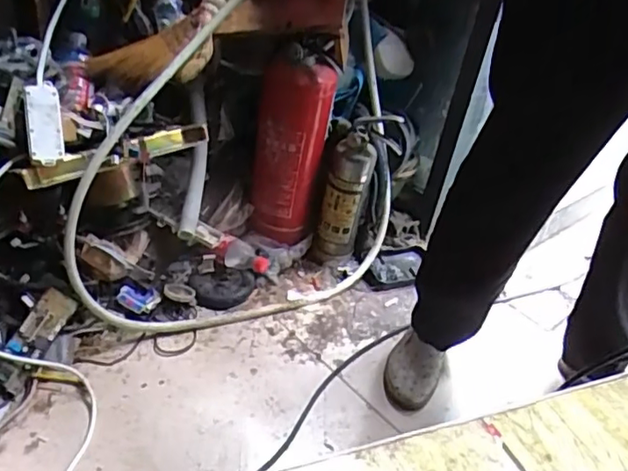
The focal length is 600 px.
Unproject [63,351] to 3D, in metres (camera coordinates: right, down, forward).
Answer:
(-0.441, 0.205, 1.038)

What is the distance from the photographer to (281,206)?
1.34 metres

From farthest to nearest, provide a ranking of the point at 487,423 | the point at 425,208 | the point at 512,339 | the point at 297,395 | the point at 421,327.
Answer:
1. the point at 425,208
2. the point at 512,339
3. the point at 421,327
4. the point at 297,395
5. the point at 487,423

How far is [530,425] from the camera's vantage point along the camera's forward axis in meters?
0.49

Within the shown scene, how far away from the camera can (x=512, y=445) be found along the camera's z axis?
47.7 centimetres

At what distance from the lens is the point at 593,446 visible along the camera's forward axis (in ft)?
1.60

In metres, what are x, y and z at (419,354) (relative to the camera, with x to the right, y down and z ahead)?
(0.195, 0.222, 1.137)

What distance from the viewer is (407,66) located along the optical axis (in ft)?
4.71

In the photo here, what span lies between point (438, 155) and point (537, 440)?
1.02 m

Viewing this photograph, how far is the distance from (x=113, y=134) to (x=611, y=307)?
2.928ft

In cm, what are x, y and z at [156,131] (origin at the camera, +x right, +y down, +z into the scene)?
(-29.7, -19.7, 112.0)

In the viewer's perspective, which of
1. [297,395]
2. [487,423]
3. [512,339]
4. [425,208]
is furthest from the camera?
[425,208]

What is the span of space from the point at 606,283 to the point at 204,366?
698 millimetres

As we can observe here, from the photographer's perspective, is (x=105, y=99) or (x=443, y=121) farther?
(x=443, y=121)

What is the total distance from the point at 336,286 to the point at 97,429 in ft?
1.89

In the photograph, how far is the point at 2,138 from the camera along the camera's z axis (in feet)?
3.10

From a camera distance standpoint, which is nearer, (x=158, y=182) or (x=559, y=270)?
(x=158, y=182)

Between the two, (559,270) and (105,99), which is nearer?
(105,99)

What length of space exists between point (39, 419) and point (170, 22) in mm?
797

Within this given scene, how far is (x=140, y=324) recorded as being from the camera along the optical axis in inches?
43.78

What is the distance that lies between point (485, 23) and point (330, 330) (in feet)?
2.36

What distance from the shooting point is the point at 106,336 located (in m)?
1.08

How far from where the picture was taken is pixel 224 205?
1308 millimetres
